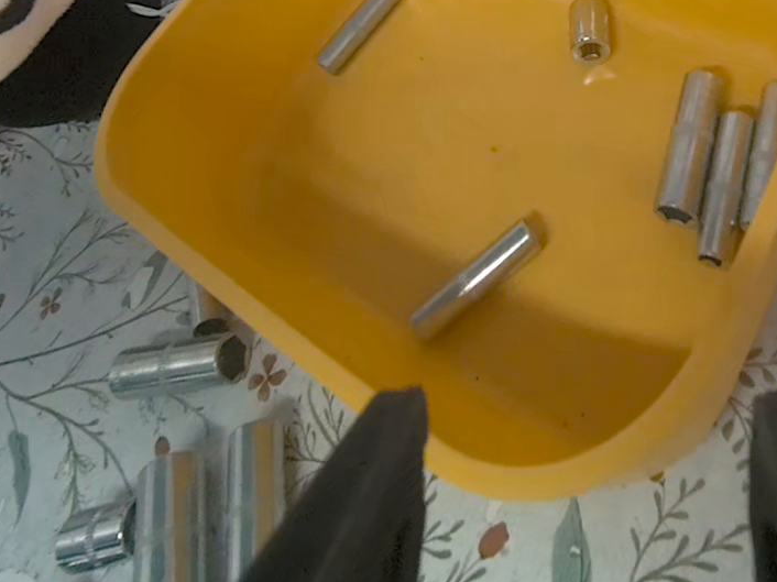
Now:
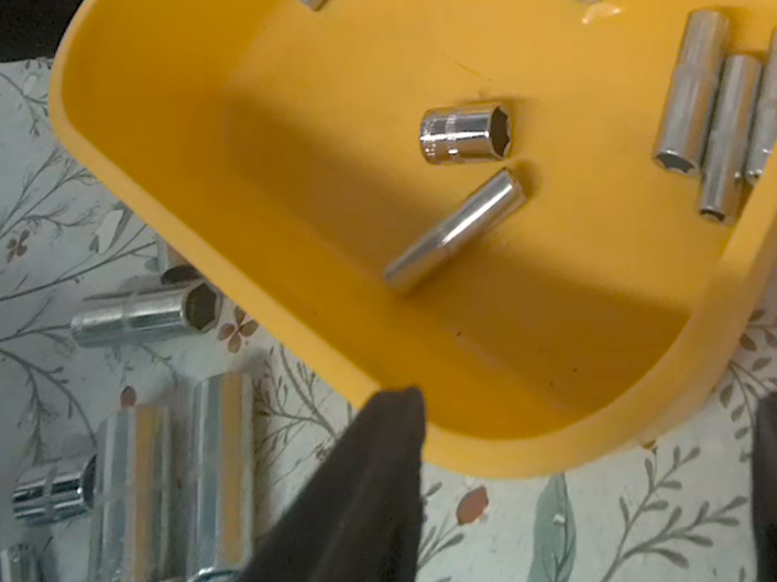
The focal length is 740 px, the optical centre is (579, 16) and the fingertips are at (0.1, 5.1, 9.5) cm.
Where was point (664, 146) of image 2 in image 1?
[665, 199]
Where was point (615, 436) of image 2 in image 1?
[624, 464]
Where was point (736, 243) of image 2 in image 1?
[732, 284]
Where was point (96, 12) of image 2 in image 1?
[135, 80]
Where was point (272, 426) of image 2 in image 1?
[301, 471]
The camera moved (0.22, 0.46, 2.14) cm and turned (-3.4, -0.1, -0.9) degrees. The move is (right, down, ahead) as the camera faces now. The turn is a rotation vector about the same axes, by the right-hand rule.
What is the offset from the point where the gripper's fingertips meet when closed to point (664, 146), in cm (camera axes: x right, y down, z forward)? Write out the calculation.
In image 1: (665, 199)
Lens distortion: small
Corrected for the turn = (665, 199) rotated by (3.4, 0.1, 0.9) degrees = (663, 154)
Shift in y = 154 − 146 = 8 px, too small to triangulate
Depth ≈ 21.7 cm
Right of the camera ≈ 2.5 cm
Down from the camera ≈ 3.6 cm
Offset = (right, down, depth) − fingertips = (2.5, 3.6, 21.7) − (0.1, 5.1, 9.5) = (2.4, -1.5, 12.2) cm
If I closed now, would that point be between the fingertips? no
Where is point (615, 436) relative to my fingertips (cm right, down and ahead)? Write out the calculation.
In image 1: (624, 464)
Lens distortion: small, but non-square pixels can throw off triangulation
Depth ≈ 13.2 cm
Right of the camera ≈ 0.6 cm
Down from the camera ≈ 7.0 cm
Offset = (right, down, depth) − fingertips = (0.6, 7.0, 13.2) − (0.1, 5.1, 9.5) = (0.5, 1.9, 3.7) cm
If I closed now, would that point be between the fingertips? no
